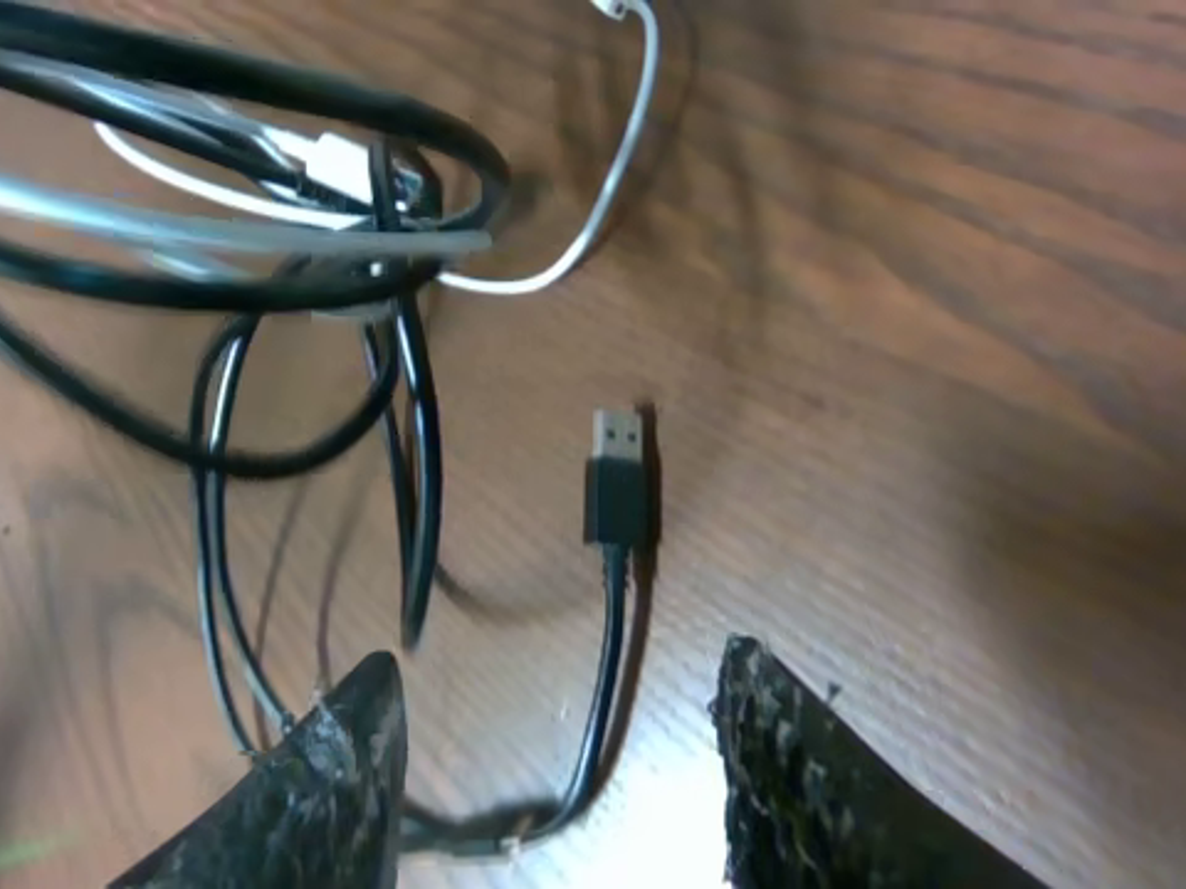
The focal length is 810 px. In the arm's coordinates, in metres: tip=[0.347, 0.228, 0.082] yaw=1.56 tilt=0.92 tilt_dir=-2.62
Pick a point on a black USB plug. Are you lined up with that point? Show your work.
Black USB plug: pixel (616, 477)
Going straight down, the gripper lands at: (781, 727)
Offset right in the picture: about -0.032 m
Offset up in the picture: about 0.056 m
Picture right, in the arm's axes = (cos(yaw), sin(yaw)) = (cos(1.56), sin(1.56)) = (0.011, 1.000)
Picture up, in the arm's axes = (-sin(yaw), cos(yaw)) = (-1.000, 0.011)
Move = offset right * picture right + offset up * picture up = -0.032 * (0.011, 1.000) + 0.056 * (-1.000, 0.011) = (-0.056, -0.031) m
Target = tip + move = (0.347, 0.228) + (-0.056, -0.031) = (0.291, 0.197) m
Distance to move = sqrt((-0.056)^2 + (-0.031)^2) = 0.064 m
Lined up (within 0.02 m)? 0.064 >= 0.02, so no
